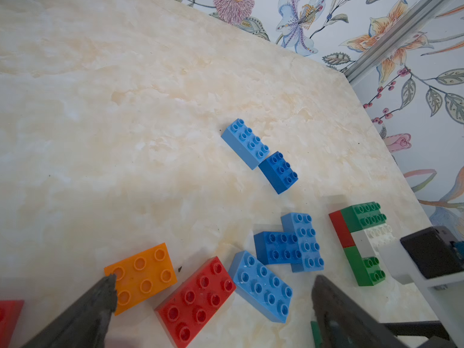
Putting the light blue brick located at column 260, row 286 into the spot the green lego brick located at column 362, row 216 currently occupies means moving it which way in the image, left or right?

Right

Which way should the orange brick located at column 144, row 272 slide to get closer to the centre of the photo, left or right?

Right

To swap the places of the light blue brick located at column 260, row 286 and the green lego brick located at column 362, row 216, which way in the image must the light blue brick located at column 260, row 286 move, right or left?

Right

